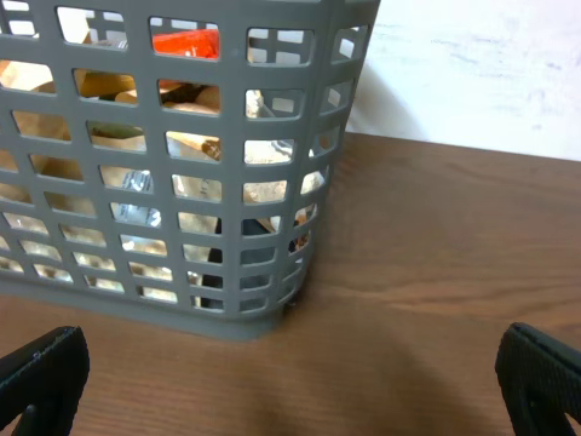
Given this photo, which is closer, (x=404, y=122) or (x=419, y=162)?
(x=419, y=162)

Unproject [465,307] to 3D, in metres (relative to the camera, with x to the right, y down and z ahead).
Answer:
(0.148, 0.076, 0.332)

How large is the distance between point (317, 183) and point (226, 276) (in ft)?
0.243

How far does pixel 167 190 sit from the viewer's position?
0.188m

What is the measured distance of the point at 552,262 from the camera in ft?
1.280

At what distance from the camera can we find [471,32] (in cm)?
51.2

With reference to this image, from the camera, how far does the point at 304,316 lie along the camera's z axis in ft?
1.018

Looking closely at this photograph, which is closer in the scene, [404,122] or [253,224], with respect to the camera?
[253,224]

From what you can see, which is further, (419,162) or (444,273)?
(419,162)

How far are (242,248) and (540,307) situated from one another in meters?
0.281

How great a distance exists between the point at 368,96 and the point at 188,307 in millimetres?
442

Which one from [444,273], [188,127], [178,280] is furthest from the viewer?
[444,273]

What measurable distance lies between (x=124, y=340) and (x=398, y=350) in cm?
20.0

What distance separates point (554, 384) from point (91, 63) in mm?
175

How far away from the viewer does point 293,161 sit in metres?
0.179

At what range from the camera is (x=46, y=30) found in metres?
0.145

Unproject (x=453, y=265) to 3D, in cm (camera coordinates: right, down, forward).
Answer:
(15.5, 4.6, 37.3)

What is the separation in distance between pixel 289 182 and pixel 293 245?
55 millimetres

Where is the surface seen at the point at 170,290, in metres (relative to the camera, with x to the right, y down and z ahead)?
(-0.075, 0.045, 0.243)

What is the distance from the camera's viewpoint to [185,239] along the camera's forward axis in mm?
208

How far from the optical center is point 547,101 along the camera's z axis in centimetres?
54.9

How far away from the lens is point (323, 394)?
0.848 ft

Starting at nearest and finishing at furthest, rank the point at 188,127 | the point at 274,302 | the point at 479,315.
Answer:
1. the point at 188,127
2. the point at 274,302
3. the point at 479,315
